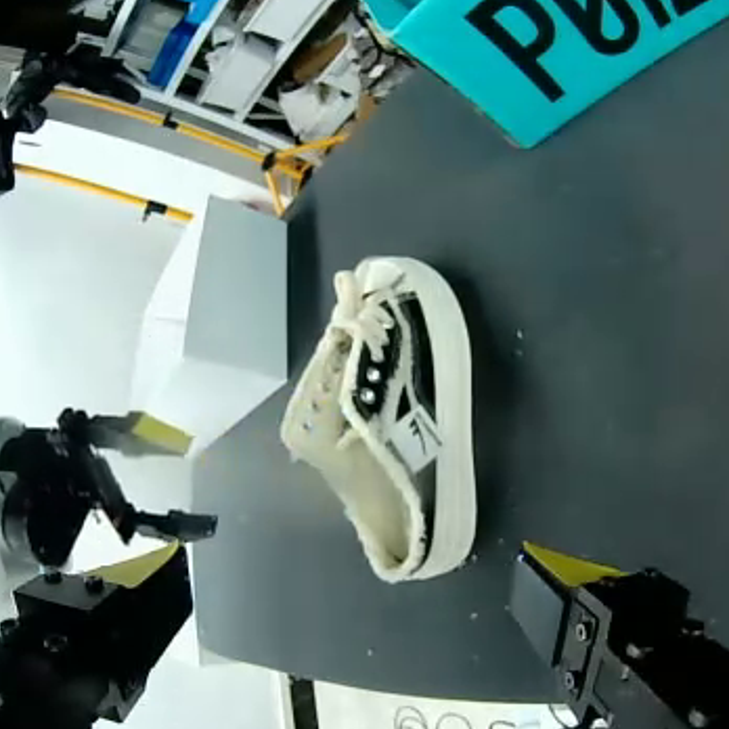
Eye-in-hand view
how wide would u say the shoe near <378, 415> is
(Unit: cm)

14 cm

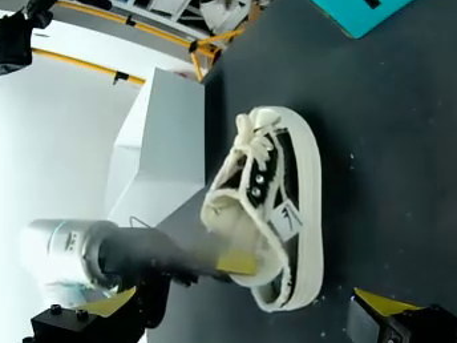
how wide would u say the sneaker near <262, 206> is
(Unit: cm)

14 cm

